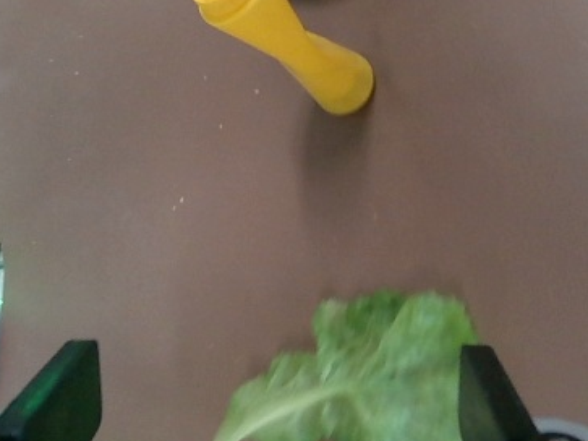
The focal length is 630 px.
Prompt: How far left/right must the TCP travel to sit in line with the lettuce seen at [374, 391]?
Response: 3.9 centimetres to the right

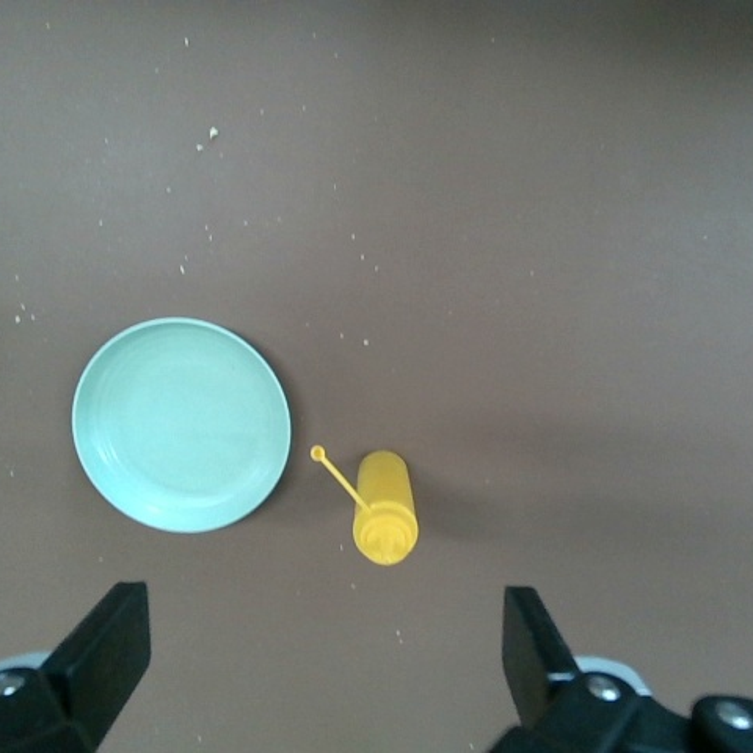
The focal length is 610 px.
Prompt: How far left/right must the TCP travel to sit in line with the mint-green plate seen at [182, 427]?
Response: 16.5 centimetres to the left

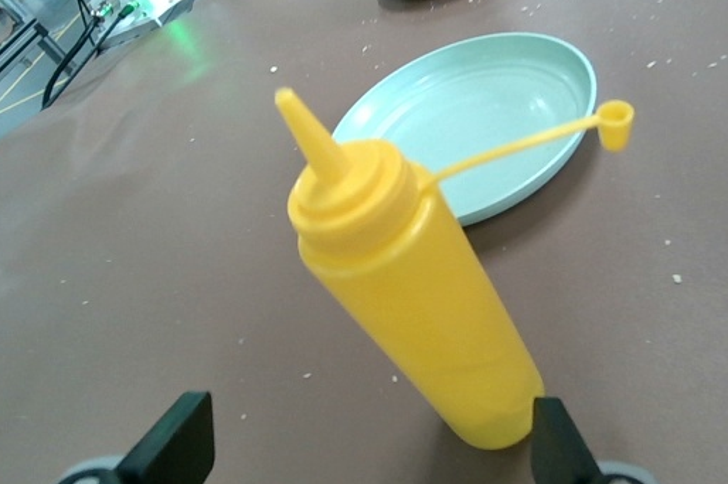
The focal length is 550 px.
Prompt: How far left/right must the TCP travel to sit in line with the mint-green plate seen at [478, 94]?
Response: 6.3 centimetres to the right

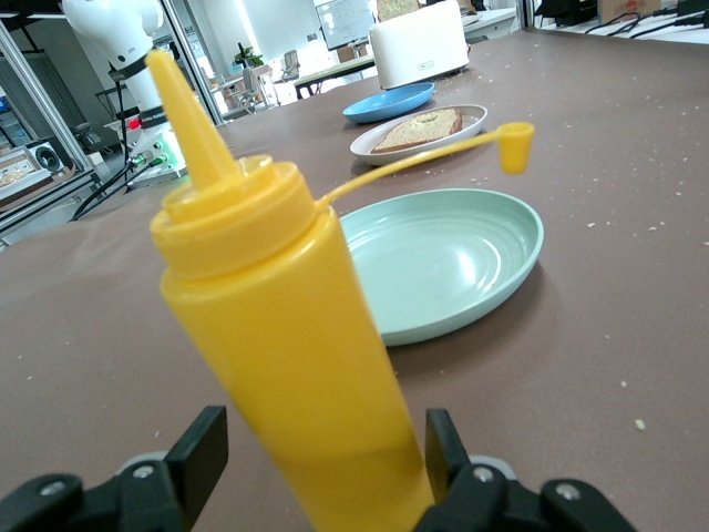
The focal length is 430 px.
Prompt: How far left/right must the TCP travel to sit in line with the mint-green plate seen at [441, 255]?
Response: 7.8 centimetres to the right

